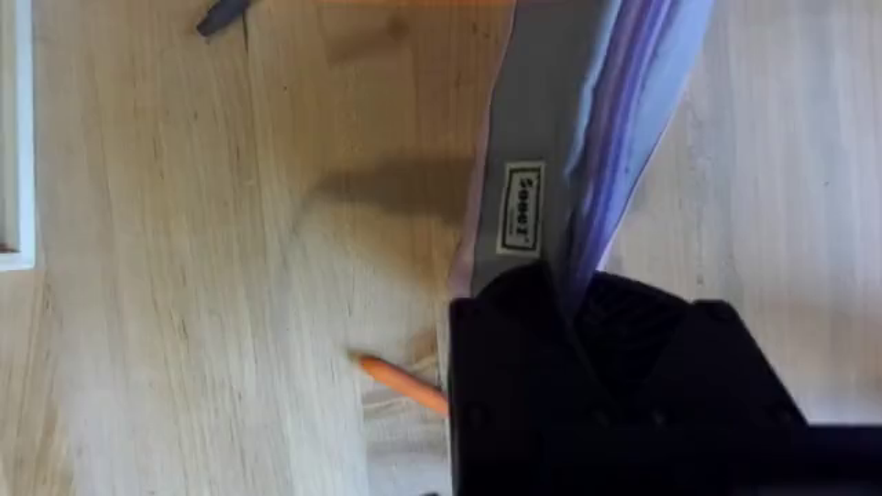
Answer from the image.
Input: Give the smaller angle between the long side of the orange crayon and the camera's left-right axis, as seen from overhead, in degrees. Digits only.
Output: 25
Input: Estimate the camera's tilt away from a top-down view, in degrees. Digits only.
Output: 6
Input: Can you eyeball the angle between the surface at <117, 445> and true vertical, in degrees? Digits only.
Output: 90
